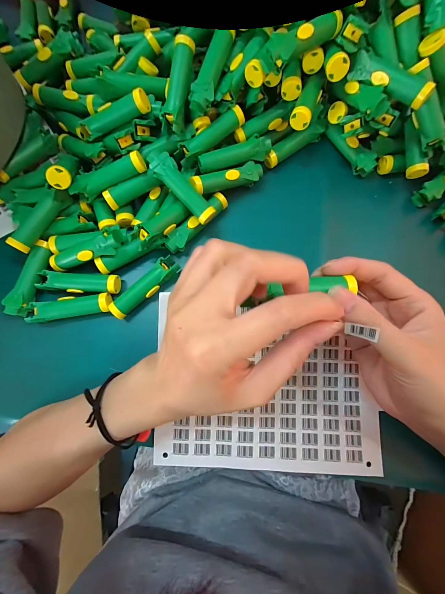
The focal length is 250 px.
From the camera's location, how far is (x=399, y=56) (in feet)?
0.78

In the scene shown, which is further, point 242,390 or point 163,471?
point 163,471

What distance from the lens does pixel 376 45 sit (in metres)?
0.24

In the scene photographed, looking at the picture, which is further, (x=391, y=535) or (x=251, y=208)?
(x=391, y=535)

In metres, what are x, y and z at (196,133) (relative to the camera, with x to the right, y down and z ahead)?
(-0.028, -0.172, 0.264)

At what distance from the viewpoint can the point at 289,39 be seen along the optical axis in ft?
0.69

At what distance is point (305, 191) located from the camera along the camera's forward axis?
1.020 ft

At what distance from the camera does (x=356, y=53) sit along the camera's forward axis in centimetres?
23.0

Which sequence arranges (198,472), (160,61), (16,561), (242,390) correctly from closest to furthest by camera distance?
1. (242,390)
2. (16,561)
3. (160,61)
4. (198,472)

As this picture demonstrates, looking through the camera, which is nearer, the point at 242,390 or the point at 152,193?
the point at 242,390

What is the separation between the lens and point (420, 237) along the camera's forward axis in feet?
0.97

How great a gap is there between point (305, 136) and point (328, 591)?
50.5cm

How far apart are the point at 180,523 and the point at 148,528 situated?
48mm

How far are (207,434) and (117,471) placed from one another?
0.41m

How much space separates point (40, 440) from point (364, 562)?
40.1cm

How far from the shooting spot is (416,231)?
0.30 meters

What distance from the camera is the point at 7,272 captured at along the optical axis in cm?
31.2

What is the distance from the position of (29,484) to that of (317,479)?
333 mm

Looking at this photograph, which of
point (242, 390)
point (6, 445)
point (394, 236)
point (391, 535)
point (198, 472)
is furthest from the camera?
point (391, 535)

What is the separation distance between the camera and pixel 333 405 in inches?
9.38

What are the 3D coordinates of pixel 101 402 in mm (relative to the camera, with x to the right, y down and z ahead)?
(-91, 79, 188)

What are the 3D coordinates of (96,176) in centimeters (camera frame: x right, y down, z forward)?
(-13.0, -12.5, 26.0)

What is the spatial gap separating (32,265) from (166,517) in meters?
0.34
